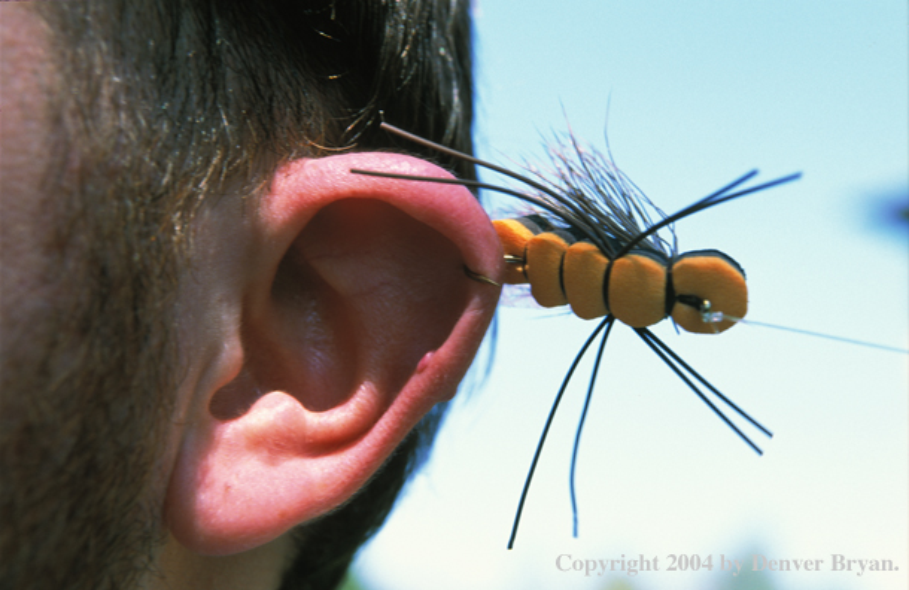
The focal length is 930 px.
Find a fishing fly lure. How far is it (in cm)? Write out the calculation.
Position in the image: (611, 267)
Edges: (383, 124), (768, 432)
Size in pixels = √((768 - 383)² + (432 - 124)²) = 493 px
Real size ≈ 6.9 cm
Distance from the camera = focal length × real size / size in pixels = 930 × 6.9 / 493 = 13.0 cm
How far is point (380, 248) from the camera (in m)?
0.14
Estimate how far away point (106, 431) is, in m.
0.11
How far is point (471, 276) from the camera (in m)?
0.13
